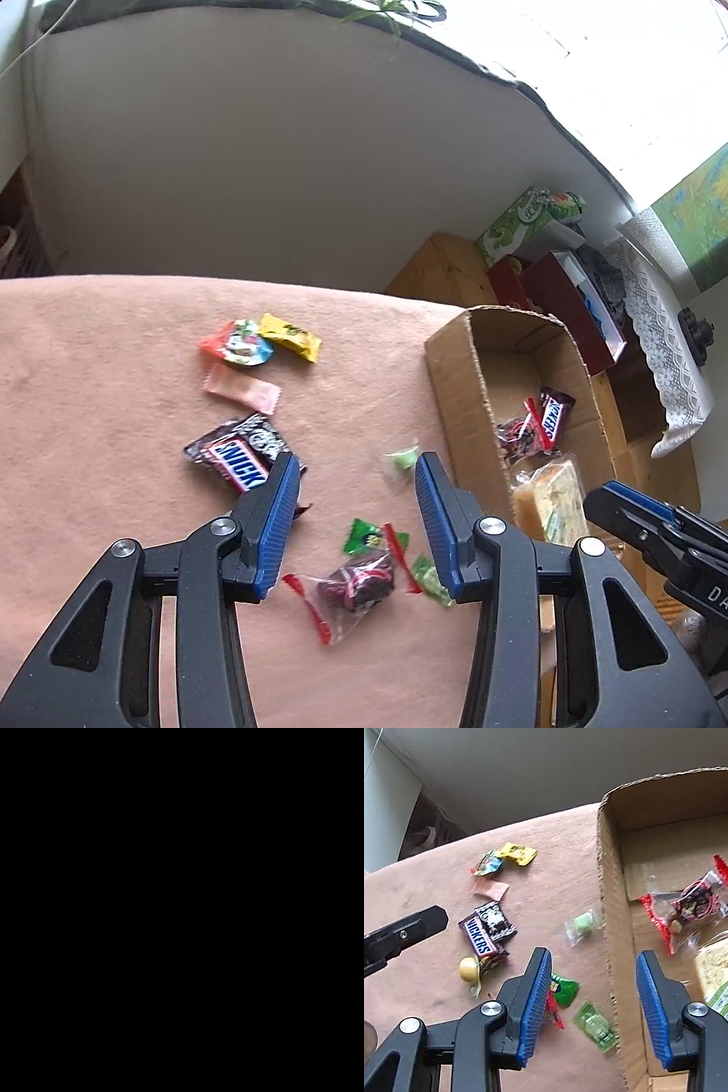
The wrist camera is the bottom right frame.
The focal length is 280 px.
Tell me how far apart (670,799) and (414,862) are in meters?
0.395

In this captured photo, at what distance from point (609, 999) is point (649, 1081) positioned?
0.277 feet

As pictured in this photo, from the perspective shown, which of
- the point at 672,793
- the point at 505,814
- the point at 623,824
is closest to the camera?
the point at 672,793

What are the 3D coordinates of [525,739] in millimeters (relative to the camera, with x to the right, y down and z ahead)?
(-72, -459, 649)

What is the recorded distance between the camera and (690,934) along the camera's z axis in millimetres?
205

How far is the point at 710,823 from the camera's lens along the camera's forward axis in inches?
9.36

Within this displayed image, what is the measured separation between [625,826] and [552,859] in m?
0.090

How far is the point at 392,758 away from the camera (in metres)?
0.654

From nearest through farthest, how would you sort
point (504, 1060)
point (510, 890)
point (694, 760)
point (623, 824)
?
point (504, 1060), point (623, 824), point (510, 890), point (694, 760)

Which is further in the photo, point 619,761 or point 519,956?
point 619,761

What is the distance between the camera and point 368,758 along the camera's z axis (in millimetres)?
575

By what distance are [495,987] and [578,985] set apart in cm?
9.4

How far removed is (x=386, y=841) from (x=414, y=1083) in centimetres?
76.7

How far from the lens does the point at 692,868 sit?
232mm

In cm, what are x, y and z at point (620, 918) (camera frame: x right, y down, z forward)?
(6.1, 0.7, 22.3)

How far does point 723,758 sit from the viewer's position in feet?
2.098

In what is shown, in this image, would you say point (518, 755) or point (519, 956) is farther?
point (518, 755)

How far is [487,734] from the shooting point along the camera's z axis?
2.067 feet

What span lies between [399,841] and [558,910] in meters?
0.644

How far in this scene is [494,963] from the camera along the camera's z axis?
0.954 ft

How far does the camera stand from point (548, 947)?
0.279m

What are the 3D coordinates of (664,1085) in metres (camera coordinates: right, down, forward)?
(0.086, 0.144, 0.174)

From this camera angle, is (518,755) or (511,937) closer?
(511,937)
